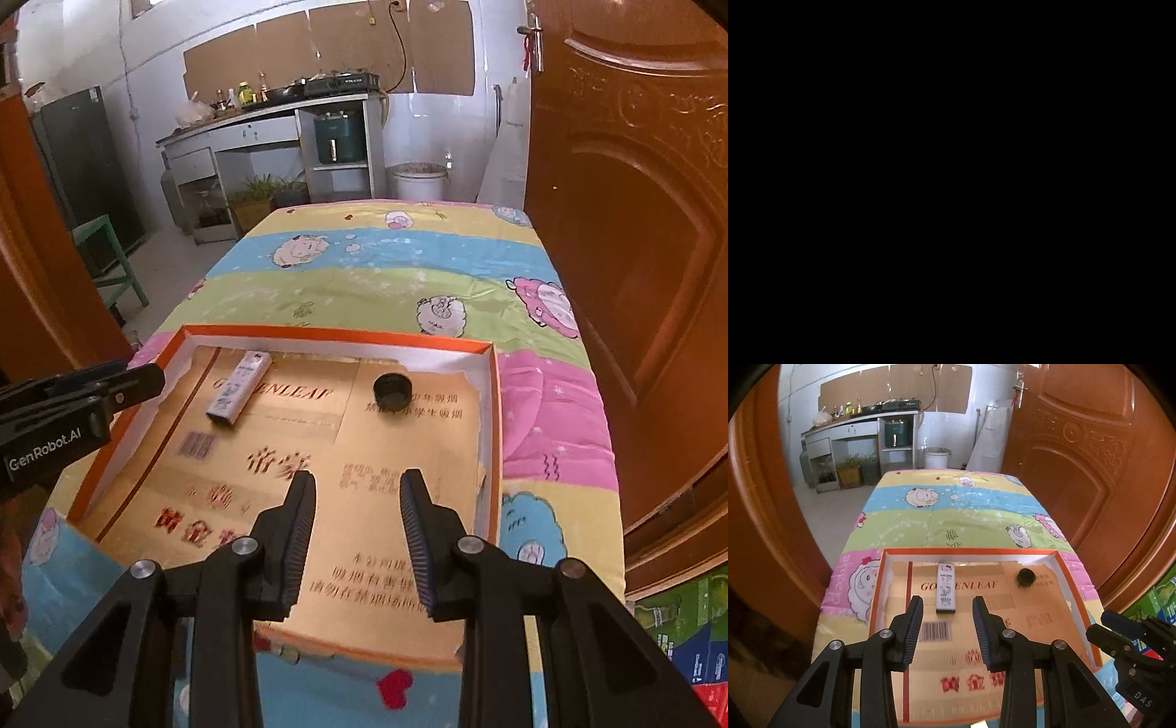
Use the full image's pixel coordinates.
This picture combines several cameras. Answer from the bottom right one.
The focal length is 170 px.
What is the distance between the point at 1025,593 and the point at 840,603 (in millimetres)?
285

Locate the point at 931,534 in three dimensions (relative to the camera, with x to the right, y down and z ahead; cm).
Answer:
(-3.3, -4.0, 32.4)

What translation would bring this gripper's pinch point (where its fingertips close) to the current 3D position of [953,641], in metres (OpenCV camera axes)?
(0.006, 0.070, 0.063)

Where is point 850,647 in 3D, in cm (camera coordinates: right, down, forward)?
(-5.0, 4.6, 6.7)

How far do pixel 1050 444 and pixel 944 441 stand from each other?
1.509 m

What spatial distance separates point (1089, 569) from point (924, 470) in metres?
0.740

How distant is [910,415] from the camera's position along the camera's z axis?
117.6 centimetres

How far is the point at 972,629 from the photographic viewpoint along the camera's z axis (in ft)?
0.675

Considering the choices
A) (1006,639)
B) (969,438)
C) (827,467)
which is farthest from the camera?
(969,438)

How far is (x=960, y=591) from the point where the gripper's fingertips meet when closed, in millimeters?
115

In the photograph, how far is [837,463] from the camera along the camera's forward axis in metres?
1.315

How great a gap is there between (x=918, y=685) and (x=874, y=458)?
6.152ft

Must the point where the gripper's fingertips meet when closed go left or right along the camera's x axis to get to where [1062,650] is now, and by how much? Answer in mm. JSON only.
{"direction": "right", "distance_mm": 53}

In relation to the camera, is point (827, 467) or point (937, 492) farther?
point (827, 467)

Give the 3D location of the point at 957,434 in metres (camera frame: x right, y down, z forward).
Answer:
(0.098, -1.410, 1.658)

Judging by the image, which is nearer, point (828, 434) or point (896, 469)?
point (828, 434)

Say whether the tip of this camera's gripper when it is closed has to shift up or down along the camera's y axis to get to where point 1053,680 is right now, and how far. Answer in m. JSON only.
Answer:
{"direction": "down", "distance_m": 0.018}

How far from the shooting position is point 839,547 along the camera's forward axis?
1007mm

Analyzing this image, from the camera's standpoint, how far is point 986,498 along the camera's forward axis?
44.2cm

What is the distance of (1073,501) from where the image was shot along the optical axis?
54.2 centimetres

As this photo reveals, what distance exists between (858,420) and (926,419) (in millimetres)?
802

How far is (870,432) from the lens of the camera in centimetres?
114.5

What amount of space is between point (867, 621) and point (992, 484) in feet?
1.667

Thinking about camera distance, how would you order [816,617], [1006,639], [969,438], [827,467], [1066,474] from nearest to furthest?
1. [1006,639]
2. [816,617]
3. [1066,474]
4. [827,467]
5. [969,438]

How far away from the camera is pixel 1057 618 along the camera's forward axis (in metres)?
0.216

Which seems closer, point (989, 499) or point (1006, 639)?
point (1006, 639)

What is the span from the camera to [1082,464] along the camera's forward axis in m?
0.438
